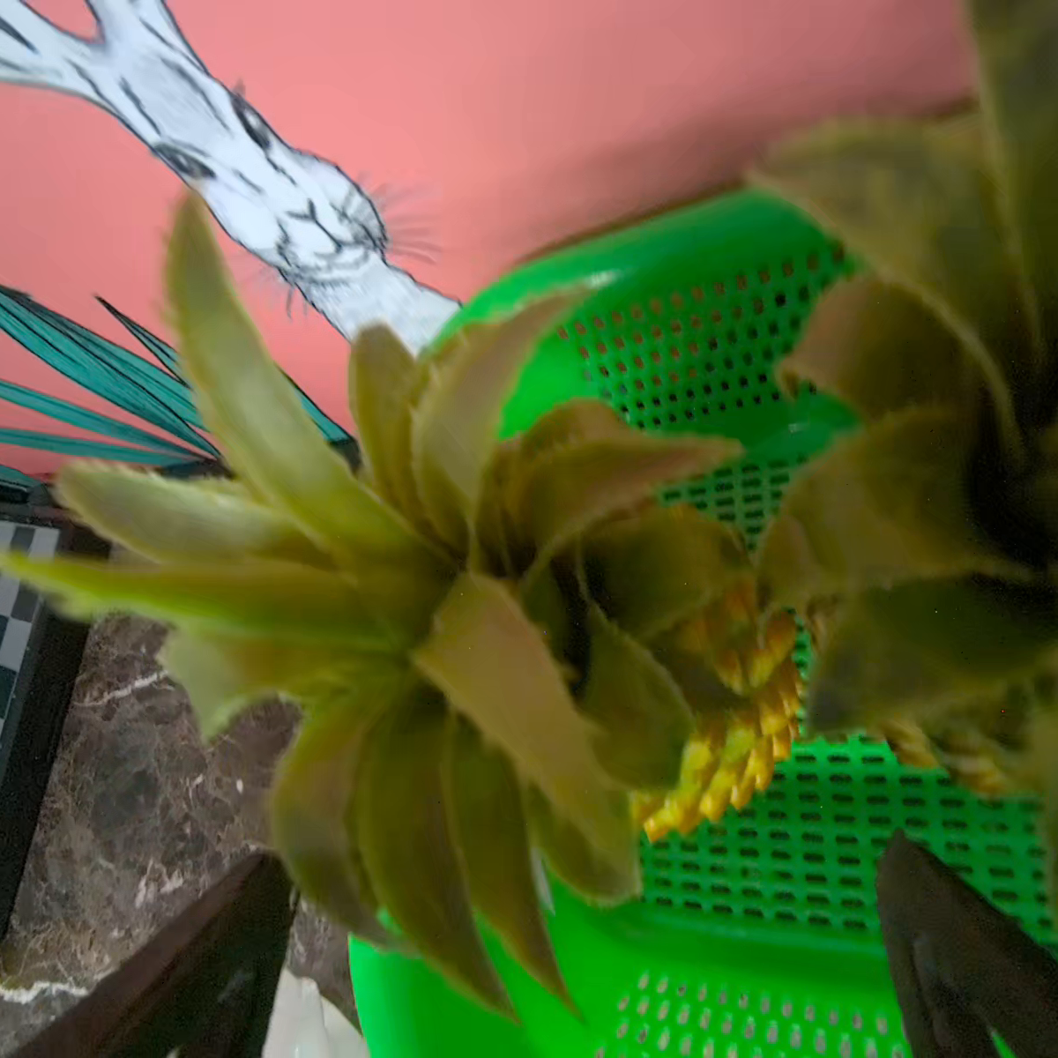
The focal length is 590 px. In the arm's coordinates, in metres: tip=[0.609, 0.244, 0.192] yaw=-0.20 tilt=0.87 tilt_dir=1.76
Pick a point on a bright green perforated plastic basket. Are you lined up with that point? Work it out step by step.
Bright green perforated plastic basket: at (739, 967)
Going straight down, the gripper lands at: (744, 809)
Error right in the image ≈ -0.006 m
Error up in the image ≈ -0.051 m
Image right, in the arm's axes = (cos(yaw), sin(yaw)) = (cos(-0.20), sin(-0.20)) = (0.980, -0.199)
Image up, in the arm's axes = (-sin(yaw), cos(yaw)) = (0.199, 0.980)
Move = error right × image right + error up × image up = -0.006 × (0.980, -0.199) + (-0.051) × (0.199, 0.980) = (-0.016, -0.049) m
New position = tip + move = (0.609, 0.244) + (-0.016, -0.049) = (0.593, 0.195) m
Distance to move = √((-0.016)² + (-0.049)²) = 0.052 m
Lined up (within 0.02 m)? 0.052 ≥ 0.02, so no
